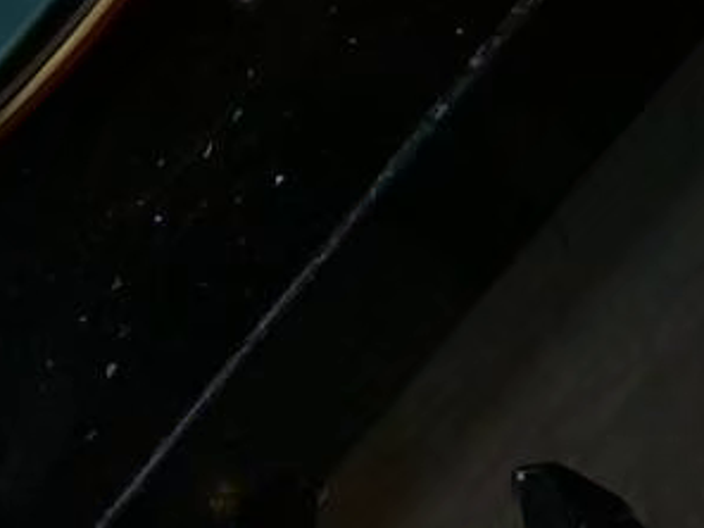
farther from camera: the spot at column 327, row 360 than the spot at column 93, row 162? Format: JSON
=> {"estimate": false}
Is the spot at column 239, row 450 at less than 10 centimeters from the camera? Format: JSON
=> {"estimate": false}
How far is it from the spot at column 239, row 450 over to the spot at column 96, row 170 in centimeters? Format: JSON
=> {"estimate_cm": 9.9}
From this vantage point, how far off is the spot at column 529, row 324 in centimeters? Format: JSON
=> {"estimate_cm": 25.5}
Looking at this photo, what's the depth of the spot at column 431, row 491 in centimeters? Format: JSON
=> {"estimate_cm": 27.1}
Quick one: depth of the spot at column 633, row 217 in centimeters? Format: JSON
=> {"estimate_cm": 25.5}
Estimate how far the spot at column 93, row 162 lies from the spot at column 327, row 360 in the physical scene. I need it in centimeters. Format: JSON
=> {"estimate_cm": 10.1}
How far from the camera would you say the spot at column 96, row 170 is in centimeters? Format: JSON
=> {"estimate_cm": 25.5}
